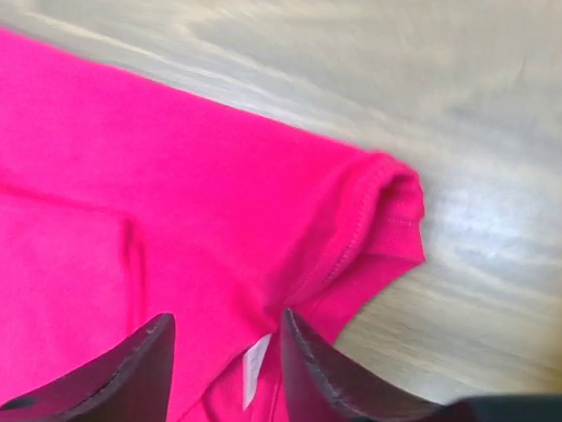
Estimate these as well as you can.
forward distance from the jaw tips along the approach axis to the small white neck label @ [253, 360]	2 centimeters.
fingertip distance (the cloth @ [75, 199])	14 centimeters.
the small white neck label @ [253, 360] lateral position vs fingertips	1 centimeter to the right.
